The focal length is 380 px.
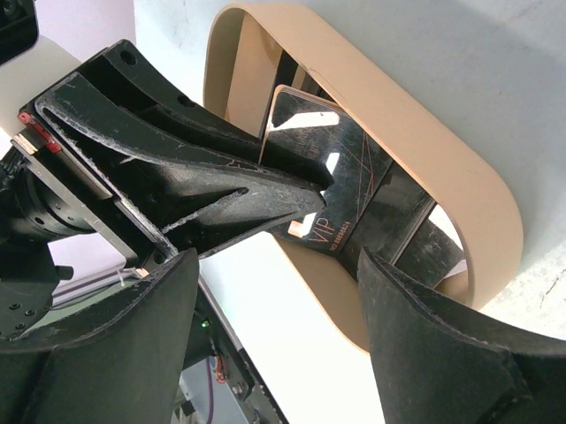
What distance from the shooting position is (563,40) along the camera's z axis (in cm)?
11.8

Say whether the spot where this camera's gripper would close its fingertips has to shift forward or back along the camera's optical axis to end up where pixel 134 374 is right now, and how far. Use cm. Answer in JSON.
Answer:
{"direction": "back", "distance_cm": 6.7}

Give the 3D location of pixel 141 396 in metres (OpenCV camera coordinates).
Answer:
(-0.032, 0.042, 0.086)

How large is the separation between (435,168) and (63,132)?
0.478ft

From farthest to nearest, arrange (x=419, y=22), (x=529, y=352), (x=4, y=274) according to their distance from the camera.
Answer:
(x=4, y=274), (x=419, y=22), (x=529, y=352)

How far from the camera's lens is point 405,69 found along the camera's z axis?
166 mm

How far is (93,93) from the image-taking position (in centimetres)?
15.9

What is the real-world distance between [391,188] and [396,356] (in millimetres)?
84

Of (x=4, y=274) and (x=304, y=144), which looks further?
(x=4, y=274)

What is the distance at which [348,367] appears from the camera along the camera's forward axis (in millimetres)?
281

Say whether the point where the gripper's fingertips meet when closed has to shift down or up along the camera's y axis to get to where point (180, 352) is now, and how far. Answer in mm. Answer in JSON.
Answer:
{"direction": "down", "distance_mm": 27}

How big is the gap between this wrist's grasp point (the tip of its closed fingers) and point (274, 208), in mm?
36

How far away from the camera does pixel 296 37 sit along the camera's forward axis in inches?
6.51

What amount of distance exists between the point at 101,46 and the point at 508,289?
0.513 metres

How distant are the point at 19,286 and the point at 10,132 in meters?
0.130

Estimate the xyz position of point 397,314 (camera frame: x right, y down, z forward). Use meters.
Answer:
(0.030, 0.027, 0.098)

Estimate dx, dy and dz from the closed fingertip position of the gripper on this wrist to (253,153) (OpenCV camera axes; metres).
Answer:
(-0.012, -0.045, 0.032)

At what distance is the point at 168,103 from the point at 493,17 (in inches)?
5.43

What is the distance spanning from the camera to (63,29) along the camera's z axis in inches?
17.32

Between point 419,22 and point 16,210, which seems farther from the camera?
point 16,210

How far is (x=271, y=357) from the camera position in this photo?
40.2 cm

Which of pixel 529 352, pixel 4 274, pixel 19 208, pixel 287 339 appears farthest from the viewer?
pixel 287 339

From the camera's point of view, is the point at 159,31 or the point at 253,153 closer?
the point at 253,153

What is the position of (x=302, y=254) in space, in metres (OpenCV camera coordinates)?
(0.011, 0.024, 0.215)

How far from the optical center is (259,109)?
203 mm

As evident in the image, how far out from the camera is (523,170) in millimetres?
139

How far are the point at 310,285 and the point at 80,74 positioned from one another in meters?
0.146
